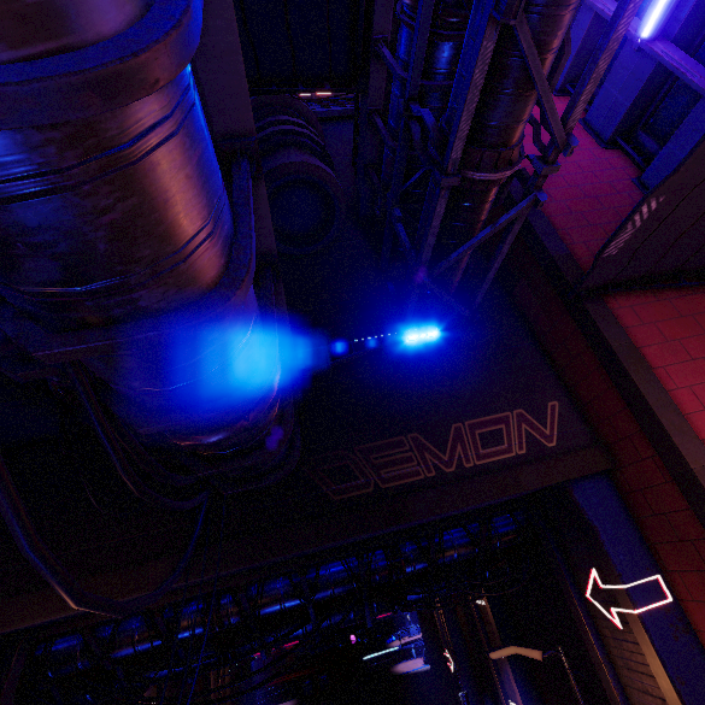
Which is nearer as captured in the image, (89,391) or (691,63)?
(89,391)

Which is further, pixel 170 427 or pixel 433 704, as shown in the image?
pixel 433 704

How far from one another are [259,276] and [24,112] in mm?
3432

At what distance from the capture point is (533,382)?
969cm

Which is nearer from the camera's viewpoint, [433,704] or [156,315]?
[156,315]

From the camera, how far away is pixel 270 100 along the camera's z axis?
42.2 ft

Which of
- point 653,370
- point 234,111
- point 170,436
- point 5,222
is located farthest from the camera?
point 653,370

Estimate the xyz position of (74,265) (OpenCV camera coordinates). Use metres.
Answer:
(-1.54, -0.48, 2.15)

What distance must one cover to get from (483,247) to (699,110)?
5.70 metres

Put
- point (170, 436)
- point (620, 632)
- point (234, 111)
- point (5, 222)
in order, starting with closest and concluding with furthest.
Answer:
point (5, 222) < point (234, 111) < point (170, 436) < point (620, 632)

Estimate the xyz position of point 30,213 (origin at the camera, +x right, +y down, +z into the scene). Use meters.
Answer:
(-1.53, -0.66, 1.84)

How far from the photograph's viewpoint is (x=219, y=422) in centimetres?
455

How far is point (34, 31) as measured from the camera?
1.39 meters

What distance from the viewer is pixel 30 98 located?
1343 mm

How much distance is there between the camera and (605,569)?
8.10m

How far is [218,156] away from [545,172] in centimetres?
589

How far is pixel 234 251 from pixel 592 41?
14.8 metres

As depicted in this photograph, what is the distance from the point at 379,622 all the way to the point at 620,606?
5012cm

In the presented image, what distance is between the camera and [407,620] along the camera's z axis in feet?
160

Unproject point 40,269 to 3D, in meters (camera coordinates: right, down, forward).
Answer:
(-1.71, -0.46, 2.13)

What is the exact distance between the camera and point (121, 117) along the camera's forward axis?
1.76 m

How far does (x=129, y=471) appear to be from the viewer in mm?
4074

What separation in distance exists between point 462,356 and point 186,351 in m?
8.11
